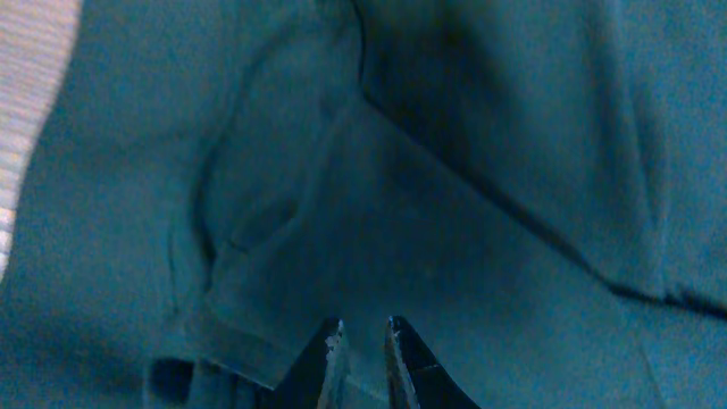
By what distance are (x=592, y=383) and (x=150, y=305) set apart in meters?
0.193

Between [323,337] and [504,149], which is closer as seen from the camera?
[323,337]

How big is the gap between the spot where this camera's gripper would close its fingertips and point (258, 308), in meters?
0.071

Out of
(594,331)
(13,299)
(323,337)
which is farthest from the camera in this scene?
(594,331)

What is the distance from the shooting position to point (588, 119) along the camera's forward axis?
0.172 m

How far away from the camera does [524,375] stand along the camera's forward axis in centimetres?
16.2

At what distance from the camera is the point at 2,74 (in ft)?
0.475

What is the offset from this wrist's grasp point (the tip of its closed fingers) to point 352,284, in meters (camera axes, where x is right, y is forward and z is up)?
(-0.005, 0.060, 0.000)

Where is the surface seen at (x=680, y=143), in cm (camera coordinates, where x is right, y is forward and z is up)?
(15.3, 17.7, 3.0)

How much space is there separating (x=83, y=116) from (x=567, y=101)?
210mm

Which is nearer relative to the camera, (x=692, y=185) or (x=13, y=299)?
(x=13, y=299)

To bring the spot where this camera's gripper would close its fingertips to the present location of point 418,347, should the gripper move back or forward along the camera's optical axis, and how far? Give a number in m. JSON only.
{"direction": "back", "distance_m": 0.020}

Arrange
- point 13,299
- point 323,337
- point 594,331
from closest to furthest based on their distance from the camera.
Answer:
1. point 323,337
2. point 13,299
3. point 594,331

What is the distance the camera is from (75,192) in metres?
0.145

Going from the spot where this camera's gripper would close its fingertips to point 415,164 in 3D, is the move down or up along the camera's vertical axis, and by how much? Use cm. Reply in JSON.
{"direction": "up", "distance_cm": 5.1}

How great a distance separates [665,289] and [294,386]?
0.185m

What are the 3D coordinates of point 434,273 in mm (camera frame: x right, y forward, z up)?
(29, 160, -29)

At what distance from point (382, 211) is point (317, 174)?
0.032 metres

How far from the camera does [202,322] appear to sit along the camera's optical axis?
0.486 ft

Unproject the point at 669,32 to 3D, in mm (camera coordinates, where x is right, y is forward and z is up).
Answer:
(150, 181, 86)

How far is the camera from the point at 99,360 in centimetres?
14.3

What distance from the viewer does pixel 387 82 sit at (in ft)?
0.530

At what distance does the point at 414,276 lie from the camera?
0.520 feet

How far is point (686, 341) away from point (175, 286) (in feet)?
0.748

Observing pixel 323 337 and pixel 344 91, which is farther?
pixel 344 91

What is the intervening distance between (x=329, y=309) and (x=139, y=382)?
0.080 meters

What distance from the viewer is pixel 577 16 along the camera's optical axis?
0.174m
